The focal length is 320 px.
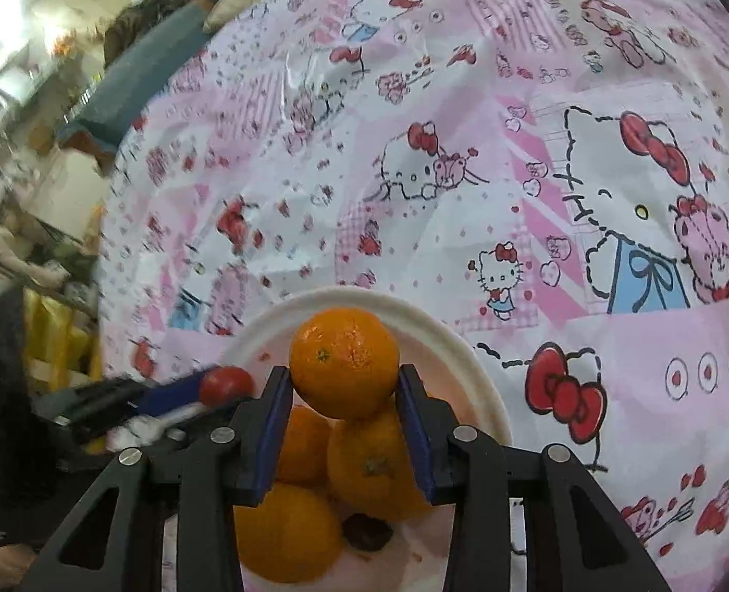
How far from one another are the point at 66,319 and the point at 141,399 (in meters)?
1.562

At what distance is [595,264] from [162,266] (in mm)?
360

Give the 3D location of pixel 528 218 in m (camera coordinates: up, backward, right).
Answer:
(0.041, -0.155, 0.089)

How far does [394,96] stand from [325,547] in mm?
300

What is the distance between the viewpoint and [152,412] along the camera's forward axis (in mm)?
144

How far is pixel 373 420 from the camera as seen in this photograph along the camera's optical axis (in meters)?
0.119

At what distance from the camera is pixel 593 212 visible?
13.6cm

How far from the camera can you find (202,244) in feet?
0.887

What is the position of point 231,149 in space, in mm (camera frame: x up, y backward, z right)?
(165, -312, -147)

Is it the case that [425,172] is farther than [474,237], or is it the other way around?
[425,172]

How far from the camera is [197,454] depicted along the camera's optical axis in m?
0.065

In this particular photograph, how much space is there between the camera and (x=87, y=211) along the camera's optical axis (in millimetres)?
1613

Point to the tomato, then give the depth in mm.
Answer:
(225, 386), 157 mm

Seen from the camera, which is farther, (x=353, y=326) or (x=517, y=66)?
(x=517, y=66)

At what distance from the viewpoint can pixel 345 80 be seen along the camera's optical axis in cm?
25.6

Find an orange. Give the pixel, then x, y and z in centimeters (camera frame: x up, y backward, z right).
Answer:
(345, 361), at (-2.1, -10.5, -0.6)

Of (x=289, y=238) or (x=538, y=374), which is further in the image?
(x=289, y=238)

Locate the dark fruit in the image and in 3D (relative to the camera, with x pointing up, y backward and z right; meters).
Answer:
(368,530), at (-0.121, -0.134, 0.004)

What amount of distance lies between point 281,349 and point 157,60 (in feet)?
1.794

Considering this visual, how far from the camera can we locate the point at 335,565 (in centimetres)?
13.9
